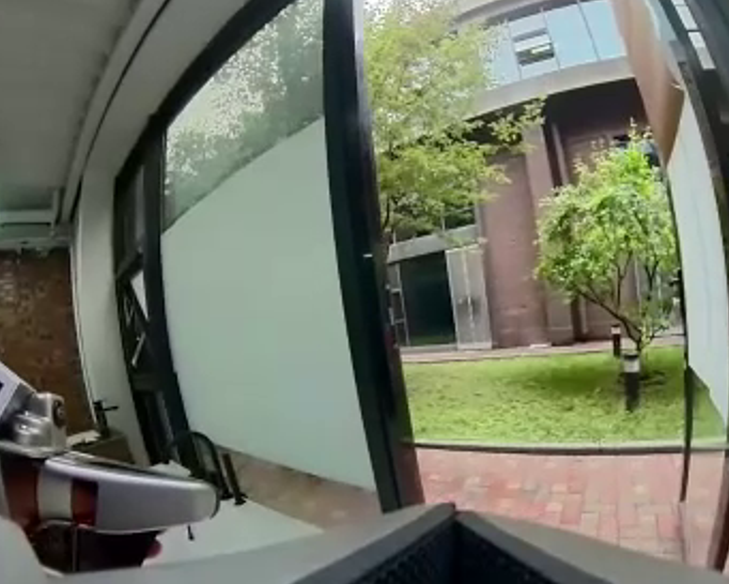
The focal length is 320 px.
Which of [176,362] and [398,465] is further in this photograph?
[176,362]

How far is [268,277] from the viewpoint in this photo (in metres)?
1.077

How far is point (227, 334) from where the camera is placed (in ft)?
4.257

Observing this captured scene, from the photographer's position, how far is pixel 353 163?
0.793 meters

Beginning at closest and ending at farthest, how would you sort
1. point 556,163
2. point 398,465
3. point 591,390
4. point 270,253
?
point 398,465 → point 270,253 → point 591,390 → point 556,163

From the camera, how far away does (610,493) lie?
116.8 cm

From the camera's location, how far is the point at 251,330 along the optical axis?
46.07 inches

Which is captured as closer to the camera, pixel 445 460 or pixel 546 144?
pixel 445 460

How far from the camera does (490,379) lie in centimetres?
416.1

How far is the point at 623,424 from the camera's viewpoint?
1.797 m

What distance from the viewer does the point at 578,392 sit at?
278.8 centimetres

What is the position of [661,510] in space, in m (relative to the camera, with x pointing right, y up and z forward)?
(1.384, -1.045, 0.876)

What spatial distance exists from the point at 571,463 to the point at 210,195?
8.251 ft

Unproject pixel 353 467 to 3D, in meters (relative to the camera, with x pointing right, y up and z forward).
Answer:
(-0.051, -0.510, 0.868)

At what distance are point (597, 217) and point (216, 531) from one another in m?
3.714

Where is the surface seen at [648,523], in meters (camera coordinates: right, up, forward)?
(1.258, -1.061, 0.846)

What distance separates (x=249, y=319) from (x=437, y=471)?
1710mm

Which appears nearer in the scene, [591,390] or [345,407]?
[345,407]

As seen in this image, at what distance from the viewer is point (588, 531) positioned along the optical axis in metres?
0.971

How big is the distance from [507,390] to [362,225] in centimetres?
349.6

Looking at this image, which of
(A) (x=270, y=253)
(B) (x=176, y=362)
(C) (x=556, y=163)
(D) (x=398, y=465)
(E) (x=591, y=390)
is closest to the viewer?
(D) (x=398, y=465)

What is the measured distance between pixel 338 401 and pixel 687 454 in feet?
4.697

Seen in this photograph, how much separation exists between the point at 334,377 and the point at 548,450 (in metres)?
1.874
